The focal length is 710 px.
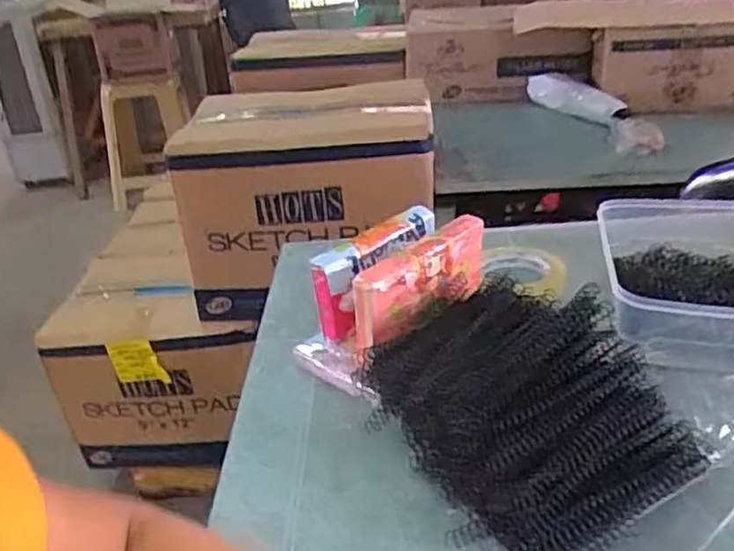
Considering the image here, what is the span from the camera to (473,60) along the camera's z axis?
76.86 inches

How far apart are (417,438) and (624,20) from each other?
1.628 metres

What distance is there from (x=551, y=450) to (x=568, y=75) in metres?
1.589

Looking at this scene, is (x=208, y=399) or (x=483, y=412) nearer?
(x=483, y=412)

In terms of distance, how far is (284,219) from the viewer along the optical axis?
1385 mm

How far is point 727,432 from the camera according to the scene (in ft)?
1.798

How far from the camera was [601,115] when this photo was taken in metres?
1.663

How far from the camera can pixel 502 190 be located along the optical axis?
1.448 metres

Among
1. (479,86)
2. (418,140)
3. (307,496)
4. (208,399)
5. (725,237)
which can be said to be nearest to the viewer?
(307,496)

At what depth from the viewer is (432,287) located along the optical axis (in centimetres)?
65.4

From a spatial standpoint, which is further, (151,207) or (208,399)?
(151,207)

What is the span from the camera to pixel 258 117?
1532mm

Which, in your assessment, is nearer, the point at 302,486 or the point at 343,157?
the point at 302,486

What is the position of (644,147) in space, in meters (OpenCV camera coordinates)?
(0.571, -0.264, 1.488)

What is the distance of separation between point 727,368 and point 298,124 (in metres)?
1.037

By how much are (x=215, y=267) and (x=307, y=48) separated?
50.78 inches

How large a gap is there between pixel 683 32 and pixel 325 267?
1.472m

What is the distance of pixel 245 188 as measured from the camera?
1364mm

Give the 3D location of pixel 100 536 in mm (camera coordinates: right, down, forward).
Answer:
(-118, 115, 307)

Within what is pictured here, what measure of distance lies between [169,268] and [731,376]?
1430 mm

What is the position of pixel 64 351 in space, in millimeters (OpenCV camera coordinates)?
(-681, 170, 1555)

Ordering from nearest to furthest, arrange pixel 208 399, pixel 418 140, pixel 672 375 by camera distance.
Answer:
pixel 672 375 < pixel 418 140 < pixel 208 399

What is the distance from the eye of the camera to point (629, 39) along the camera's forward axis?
6.030 feet
